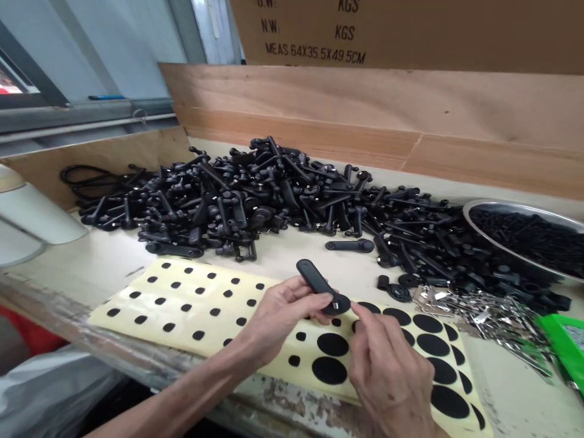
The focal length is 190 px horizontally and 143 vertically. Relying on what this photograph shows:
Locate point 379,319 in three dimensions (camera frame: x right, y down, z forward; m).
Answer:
(0.097, 0.148, 0.205)

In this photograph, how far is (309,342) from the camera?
245 millimetres

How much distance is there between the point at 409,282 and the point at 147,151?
0.78 m

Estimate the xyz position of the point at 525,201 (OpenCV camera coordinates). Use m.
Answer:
(0.574, -0.056, 0.435)

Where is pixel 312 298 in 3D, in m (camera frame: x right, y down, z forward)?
(0.025, 0.124, 0.223)

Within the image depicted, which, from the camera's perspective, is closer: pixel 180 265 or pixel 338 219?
pixel 180 265

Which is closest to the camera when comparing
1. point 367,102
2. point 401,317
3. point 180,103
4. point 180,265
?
point 401,317

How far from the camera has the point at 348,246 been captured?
0.38 meters

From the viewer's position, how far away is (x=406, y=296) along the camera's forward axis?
303mm

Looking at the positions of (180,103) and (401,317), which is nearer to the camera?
(401,317)

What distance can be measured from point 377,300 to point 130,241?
19.44 inches

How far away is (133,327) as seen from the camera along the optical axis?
26.0 cm

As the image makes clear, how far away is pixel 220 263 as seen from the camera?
1.188ft

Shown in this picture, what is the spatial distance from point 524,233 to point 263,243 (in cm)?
59.0

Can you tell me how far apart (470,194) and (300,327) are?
1.910 feet

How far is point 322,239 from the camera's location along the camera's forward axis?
0.42 meters

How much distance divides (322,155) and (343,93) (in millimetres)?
176

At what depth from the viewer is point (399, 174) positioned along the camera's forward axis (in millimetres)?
490

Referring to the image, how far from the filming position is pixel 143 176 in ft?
1.85

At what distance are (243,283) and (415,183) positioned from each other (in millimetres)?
514

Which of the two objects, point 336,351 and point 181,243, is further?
point 181,243

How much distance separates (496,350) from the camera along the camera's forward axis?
0.24 metres

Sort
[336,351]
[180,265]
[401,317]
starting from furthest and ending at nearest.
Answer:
[180,265]
[401,317]
[336,351]
